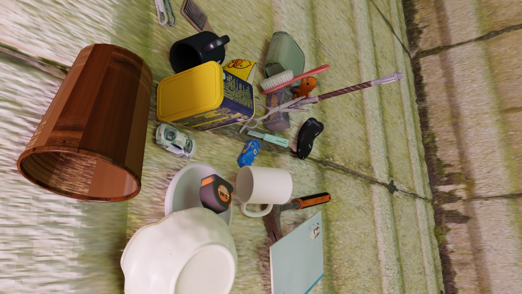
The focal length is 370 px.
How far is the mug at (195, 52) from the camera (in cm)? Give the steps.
Edge pixels: (169, 53), (229, 40)
Actual span parallel to the image plane ~ 11.1 cm
Apparent span = sqrt((229 - 169)**2 + (53 - 40)**2) = 61 px
Depth = focal length * actual span / apparent span = 370 * 11.1 / 61 = 67.3 cm
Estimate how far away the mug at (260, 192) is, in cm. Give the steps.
Edge pixels: (235, 190), (292, 190)
Actual span parallel to the image plane ~ 11.6 cm
Apparent span = 292 - 235 = 57 px
Depth = focal length * actual span / apparent span = 370 * 11.6 / 57 = 75.3 cm
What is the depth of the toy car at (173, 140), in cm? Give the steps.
Edge pixels: (156, 130), (195, 152)
Actual span parallel to the image plane ~ 7.7 cm
Apparent span = sqrt((195 - 156)**2 + (152 - 130)**2) = 45 px
Depth = focal length * actual span / apparent span = 370 * 7.7 / 45 = 63.3 cm
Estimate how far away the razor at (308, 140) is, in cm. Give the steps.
Edge pixels: (317, 120), (297, 156)
Actual span parallel to the image plane ~ 11.0 cm
Apparent span = sqrt((317 - 297)**2 + (156 - 120)**2) = 41 px
Depth = focal length * actual span / apparent span = 370 * 11.0 / 41 = 99.3 cm
